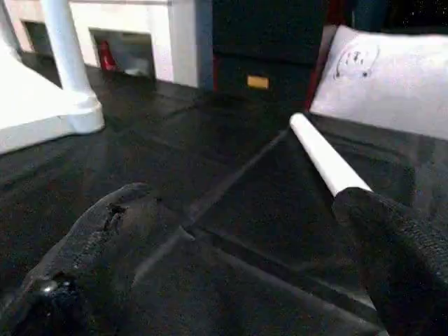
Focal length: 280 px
From where the camera stands, is point column 122, row 182 or point column 420, row 264 closer? Point column 420, row 264
Work out how far point column 397, row 262 is from point column 122, row 182. [m] 0.305 m
Depth of point column 394, row 246 from the viewer? [m] 0.072 m
Point column 395, row 269 from point column 406, row 300, distance? [m] 0.008 m
Guess how far point column 395, row 269 is from the lens. [m] 0.071 m
What distance is point column 397, row 262 from the camera at? [m] 0.071 m
Let me know the depth of point column 406, row 300. [m] 0.067 m
